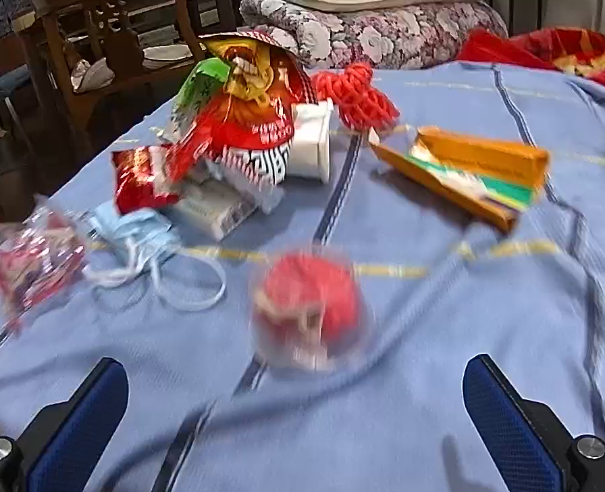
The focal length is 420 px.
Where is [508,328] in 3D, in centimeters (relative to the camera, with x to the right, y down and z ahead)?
(9.1, 3.7, 16.6)

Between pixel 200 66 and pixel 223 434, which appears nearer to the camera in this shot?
pixel 223 434

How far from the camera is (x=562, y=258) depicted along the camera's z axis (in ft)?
0.56

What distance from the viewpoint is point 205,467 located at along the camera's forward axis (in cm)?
13.9

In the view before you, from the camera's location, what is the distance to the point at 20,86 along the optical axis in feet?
5.58

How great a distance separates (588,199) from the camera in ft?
0.75

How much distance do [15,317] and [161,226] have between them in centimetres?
11.4

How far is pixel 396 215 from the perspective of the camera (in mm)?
241

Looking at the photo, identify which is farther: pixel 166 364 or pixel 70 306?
pixel 70 306

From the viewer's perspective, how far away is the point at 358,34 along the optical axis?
968 mm

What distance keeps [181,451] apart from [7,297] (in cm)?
16.6

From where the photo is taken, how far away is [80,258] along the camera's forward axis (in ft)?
0.75

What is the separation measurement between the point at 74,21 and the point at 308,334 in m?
1.60

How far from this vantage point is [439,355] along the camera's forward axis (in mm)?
164

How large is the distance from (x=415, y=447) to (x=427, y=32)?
117.1 cm

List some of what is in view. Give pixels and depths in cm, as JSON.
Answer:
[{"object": "blue bedspread", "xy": [364, 447], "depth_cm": 13.9}, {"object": "red plastic cup", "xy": [310, 311], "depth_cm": 16.3}]

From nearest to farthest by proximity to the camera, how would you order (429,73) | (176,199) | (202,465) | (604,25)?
(202,465)
(176,199)
(429,73)
(604,25)

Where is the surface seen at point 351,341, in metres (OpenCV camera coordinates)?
(0.021, 0.041, 0.175)
